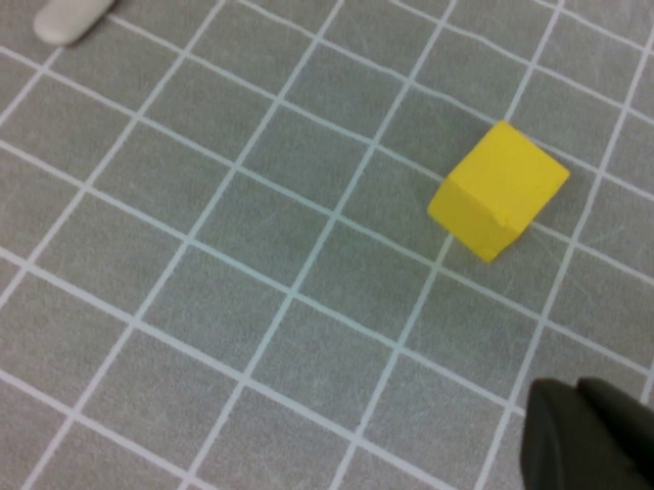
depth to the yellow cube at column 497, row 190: 9.2 inches.
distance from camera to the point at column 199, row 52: 11.3 inches.
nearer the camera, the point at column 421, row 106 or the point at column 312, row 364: The point at column 312, row 364.
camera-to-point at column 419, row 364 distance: 9.6 inches.
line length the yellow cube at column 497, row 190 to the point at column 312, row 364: 3.9 inches.
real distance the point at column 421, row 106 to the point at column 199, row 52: 4.2 inches.
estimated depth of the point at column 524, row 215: 9.2 inches.
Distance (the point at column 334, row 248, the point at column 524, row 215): 3.0 inches.
